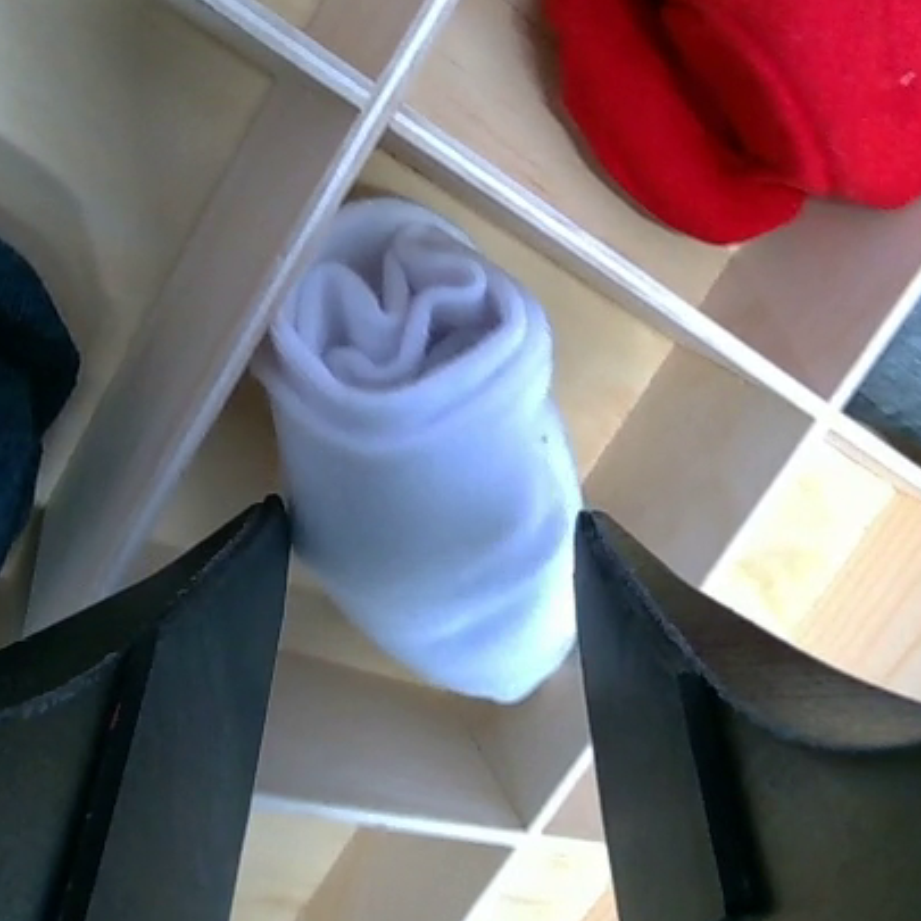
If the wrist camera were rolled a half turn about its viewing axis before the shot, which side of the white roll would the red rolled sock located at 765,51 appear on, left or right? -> left
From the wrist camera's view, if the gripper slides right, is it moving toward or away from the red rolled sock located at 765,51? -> toward
